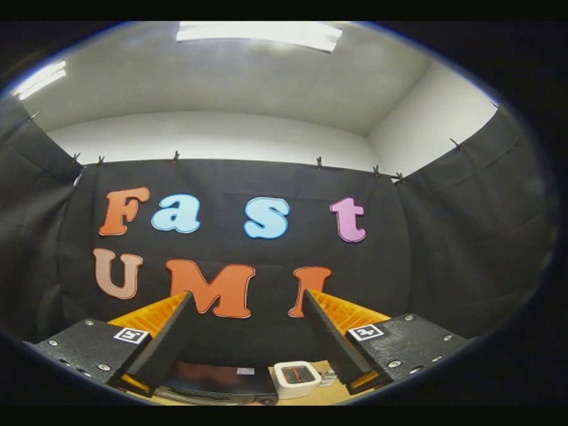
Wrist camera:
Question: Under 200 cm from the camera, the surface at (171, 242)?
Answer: yep

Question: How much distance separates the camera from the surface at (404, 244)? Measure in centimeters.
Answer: Around 121.0 cm.

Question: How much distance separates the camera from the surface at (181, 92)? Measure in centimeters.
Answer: I'd say 198.7 cm.

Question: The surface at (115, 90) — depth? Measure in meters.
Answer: Close to 1.513 m.

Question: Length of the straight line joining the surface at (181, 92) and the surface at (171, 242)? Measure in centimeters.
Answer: My estimate is 237.7 cm.

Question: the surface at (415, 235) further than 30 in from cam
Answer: yep

